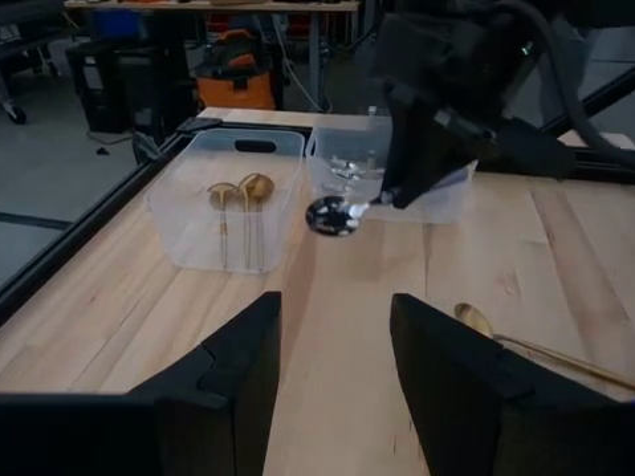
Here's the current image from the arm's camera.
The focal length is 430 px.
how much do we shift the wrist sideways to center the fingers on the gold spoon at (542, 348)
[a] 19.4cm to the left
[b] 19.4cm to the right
b
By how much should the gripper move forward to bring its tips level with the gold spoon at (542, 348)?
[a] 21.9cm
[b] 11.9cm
a
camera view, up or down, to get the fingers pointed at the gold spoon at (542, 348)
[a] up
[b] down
b
